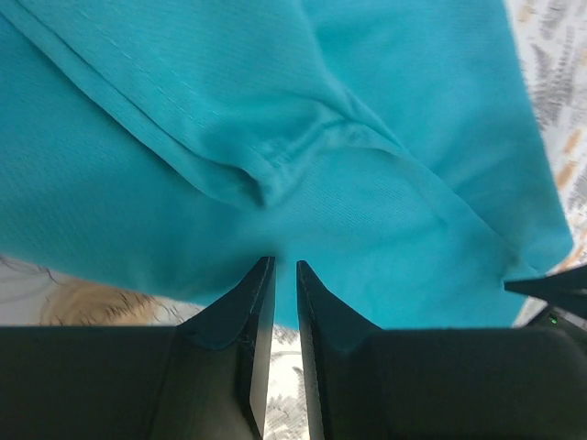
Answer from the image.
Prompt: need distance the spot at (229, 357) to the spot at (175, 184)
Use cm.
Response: 8.8

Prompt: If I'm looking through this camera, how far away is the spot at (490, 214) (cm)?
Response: 26.3

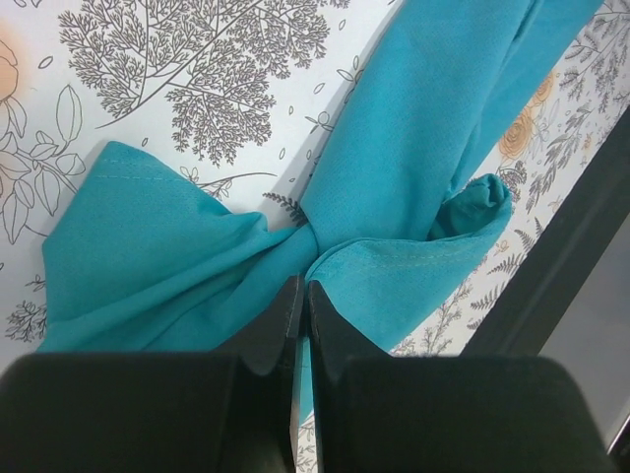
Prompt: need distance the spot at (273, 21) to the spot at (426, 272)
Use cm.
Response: 13.2

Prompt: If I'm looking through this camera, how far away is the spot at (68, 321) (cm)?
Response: 14.7

